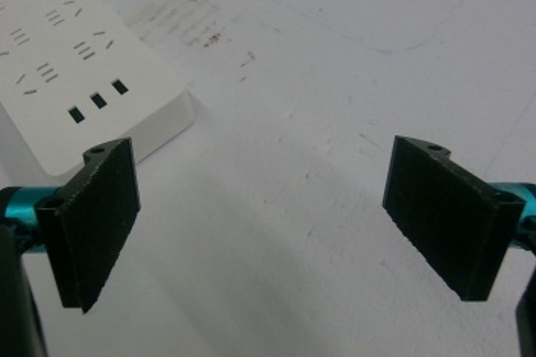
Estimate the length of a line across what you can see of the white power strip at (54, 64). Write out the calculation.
Real size ≈ 8.4 cm
Opposite edges: (0, 99), (121, 22)
Size in pixels = √((121 − 0)² + (99 − 22)²) = 143 px
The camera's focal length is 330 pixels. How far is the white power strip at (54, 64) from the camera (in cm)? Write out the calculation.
Distance from the camera = focal length × real size ÷ size in pixels = 330 × 8.4 ÷ 143 = 19.4 cm
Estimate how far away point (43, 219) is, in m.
0.071
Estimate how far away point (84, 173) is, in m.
0.086
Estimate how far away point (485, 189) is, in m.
0.075
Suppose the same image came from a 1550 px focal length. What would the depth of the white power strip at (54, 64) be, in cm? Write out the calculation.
Distance from the camera = focal length × real size ÷ size in pixels = 1550 × 8.4 ÷ 143 = 91.0 cm
